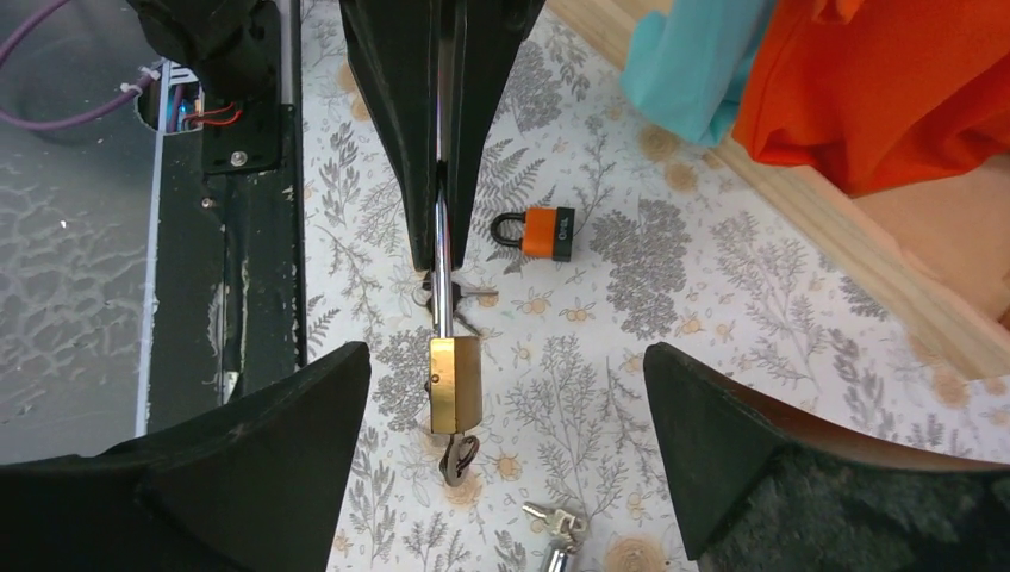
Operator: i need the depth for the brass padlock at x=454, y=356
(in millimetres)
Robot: 139 millimetres.
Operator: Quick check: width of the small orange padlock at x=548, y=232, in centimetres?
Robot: 4.2 centimetres.
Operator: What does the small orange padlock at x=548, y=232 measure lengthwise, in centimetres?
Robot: 7.3 centimetres.
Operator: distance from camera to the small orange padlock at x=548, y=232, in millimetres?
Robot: 438 millimetres.
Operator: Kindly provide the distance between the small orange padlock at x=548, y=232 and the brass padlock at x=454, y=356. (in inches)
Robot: 12.2 inches.
